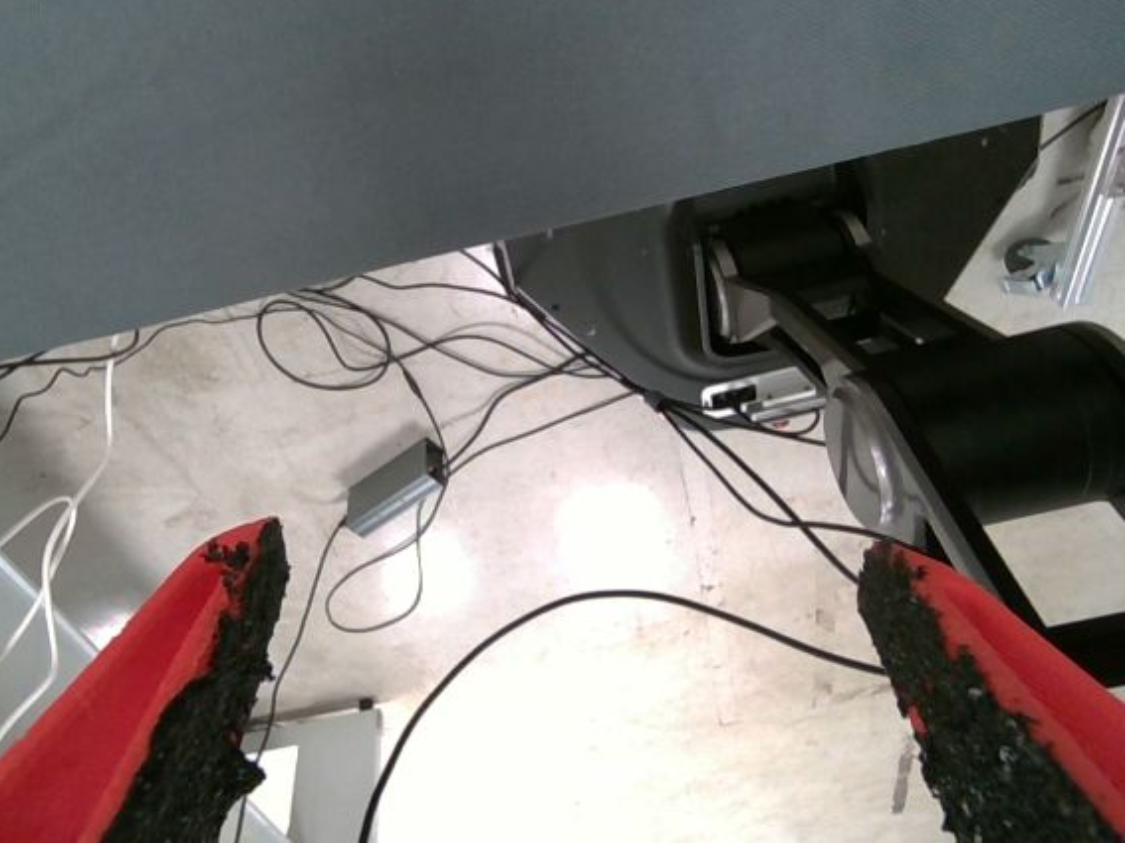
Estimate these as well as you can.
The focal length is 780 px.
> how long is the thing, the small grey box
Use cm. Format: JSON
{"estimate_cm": 24}
